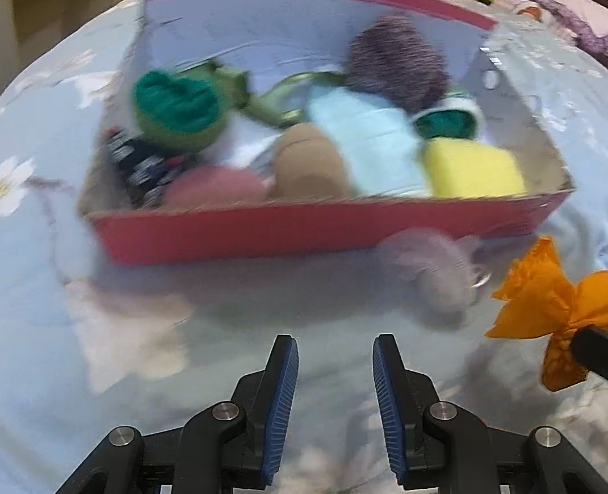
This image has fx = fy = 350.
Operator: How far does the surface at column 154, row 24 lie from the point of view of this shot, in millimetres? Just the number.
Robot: 195
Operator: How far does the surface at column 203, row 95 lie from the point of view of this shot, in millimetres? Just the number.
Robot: 139
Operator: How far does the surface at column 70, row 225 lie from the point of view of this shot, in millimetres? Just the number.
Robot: 165
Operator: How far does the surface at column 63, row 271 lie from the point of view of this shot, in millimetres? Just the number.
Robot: 151
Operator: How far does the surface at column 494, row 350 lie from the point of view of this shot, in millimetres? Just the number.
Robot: 165
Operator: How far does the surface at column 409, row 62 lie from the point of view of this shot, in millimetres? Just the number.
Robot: 198
